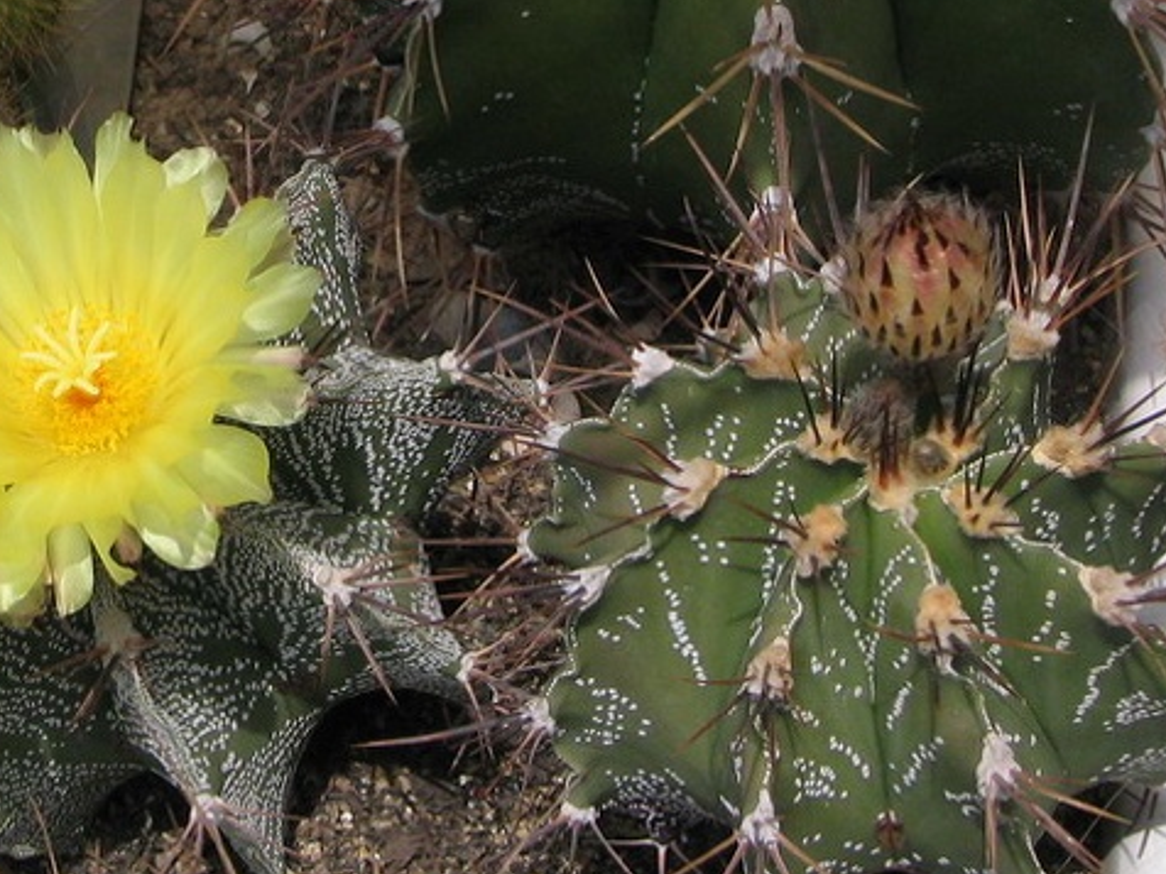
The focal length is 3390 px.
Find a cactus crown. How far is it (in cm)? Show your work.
Pixel: (880, 574)
Edge pixels: (667, 831), (1101, 280)
Size in pixels = √((1101 − 667)² + (831 − 280)²) = 701 px
Physical size ≈ 10.9 cm
Depth = focal length × physical size ÷ size in pixels = 3390 × 10.9 ÷ 701 = 52.7 cm
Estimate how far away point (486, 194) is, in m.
0.650
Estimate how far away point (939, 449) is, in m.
0.522
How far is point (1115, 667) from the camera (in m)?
0.518
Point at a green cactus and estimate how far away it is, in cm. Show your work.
Pixel: (241, 610)
Edge pixels: (25, 855), (451, 366)
Size in pixels = √((451 − 25)² + (855 − 366)²) = 649 px
Physical size ≈ 11.1 cm
Depth = focal length × physical size ÷ size in pixels = 3390 × 11.1 ÷ 649 = 58.0 cm
